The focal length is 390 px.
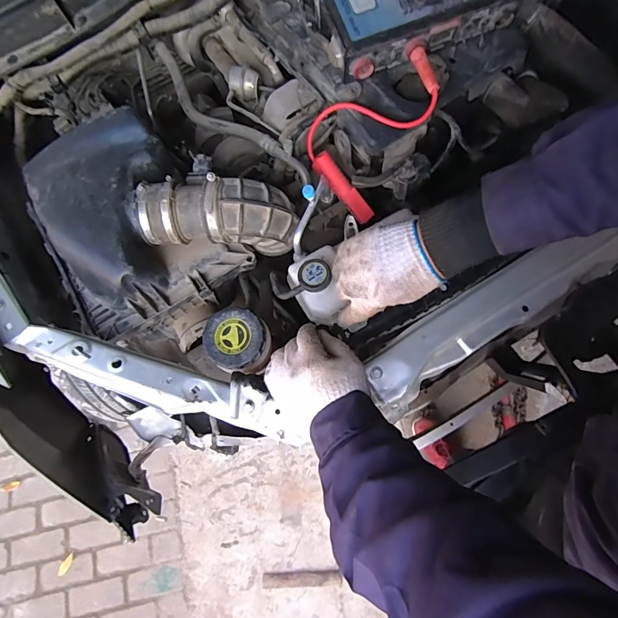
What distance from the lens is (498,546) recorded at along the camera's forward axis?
24.1 centimetres

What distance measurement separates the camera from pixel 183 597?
1.365 m

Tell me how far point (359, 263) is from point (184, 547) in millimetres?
1429

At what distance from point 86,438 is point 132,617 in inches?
39.49

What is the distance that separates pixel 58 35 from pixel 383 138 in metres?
0.551

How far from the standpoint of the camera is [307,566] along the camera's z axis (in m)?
1.292

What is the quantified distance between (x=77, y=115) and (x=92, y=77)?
0.280ft

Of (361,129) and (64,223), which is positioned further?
(361,129)

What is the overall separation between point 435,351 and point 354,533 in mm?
256

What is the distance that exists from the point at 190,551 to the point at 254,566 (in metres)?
0.248

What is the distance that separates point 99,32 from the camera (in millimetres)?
645

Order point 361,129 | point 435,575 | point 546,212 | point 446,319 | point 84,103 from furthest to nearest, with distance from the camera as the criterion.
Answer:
1. point 84,103
2. point 361,129
3. point 446,319
4. point 546,212
5. point 435,575

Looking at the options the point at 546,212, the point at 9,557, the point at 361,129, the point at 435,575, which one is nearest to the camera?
the point at 435,575

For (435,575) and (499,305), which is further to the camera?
(499,305)

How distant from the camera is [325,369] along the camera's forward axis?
449 millimetres

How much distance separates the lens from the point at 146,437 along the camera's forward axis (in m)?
0.729

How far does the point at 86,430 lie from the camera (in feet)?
2.646

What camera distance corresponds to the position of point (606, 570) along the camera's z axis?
0.345m

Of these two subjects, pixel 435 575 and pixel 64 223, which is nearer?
pixel 435 575

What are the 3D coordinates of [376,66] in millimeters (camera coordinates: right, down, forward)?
(107, -383, 612)

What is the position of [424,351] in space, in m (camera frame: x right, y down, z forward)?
(0.152, 0.057, 0.511)

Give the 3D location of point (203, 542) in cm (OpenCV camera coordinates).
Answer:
(-38.6, 85.0, 140.5)

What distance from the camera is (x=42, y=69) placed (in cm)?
65.9
